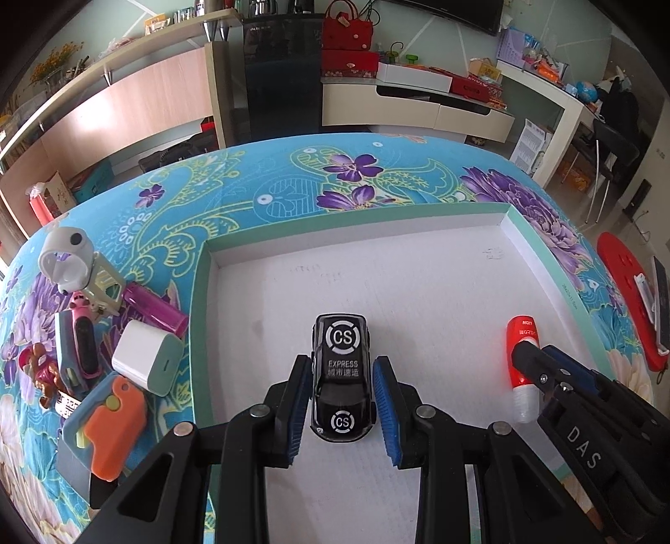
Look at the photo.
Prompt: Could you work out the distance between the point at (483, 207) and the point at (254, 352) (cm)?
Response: 23.6 cm

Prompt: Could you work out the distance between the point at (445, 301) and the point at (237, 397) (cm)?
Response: 15.8 cm

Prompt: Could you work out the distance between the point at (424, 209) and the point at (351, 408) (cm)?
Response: 16.5 cm

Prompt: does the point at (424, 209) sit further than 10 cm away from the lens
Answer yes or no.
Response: yes

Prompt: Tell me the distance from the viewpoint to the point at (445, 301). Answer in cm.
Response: 18.2 cm

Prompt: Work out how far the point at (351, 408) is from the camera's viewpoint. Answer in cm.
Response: 11.9 cm

